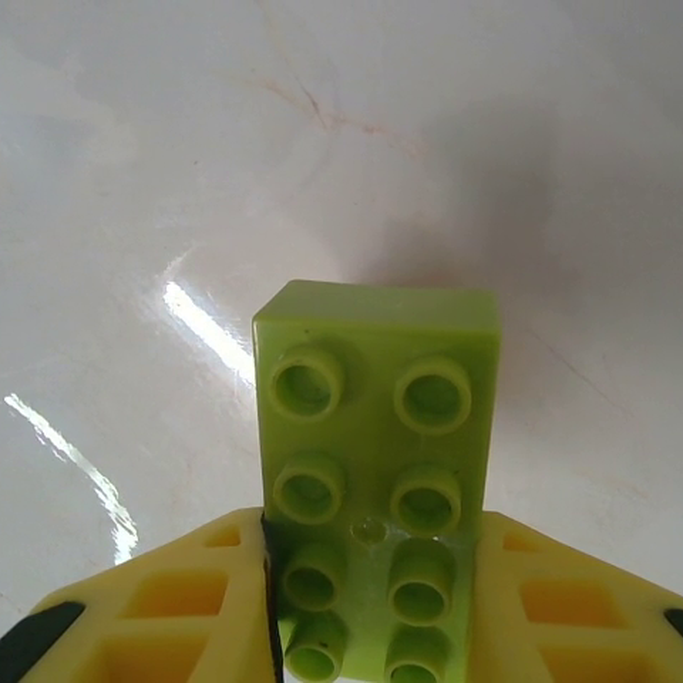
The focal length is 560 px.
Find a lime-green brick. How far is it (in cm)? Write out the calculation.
Position in the image: (376, 377)
Edge pixels: (263, 480), (484, 482)
Size in pixels = √((484 − 263)² + (482 − 480)²) = 221 px
True size ≈ 3.1 cm
Depth = focal length × true size / size in pixels = 560 × 3.1 / 221 = 7.9 cm
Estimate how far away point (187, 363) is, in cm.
14.9
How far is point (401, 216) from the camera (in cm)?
12.6
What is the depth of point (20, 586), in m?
0.190
